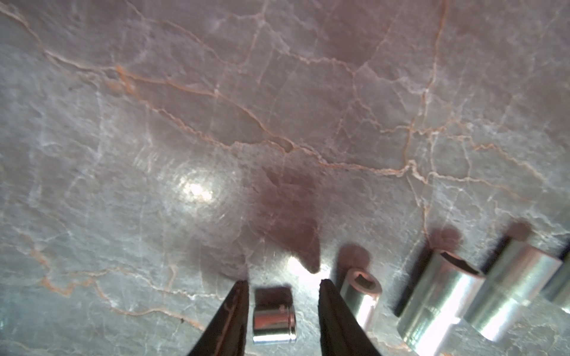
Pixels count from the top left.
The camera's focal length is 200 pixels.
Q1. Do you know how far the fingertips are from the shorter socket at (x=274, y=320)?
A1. 1.6cm

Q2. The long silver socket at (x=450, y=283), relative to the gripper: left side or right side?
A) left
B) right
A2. B) right

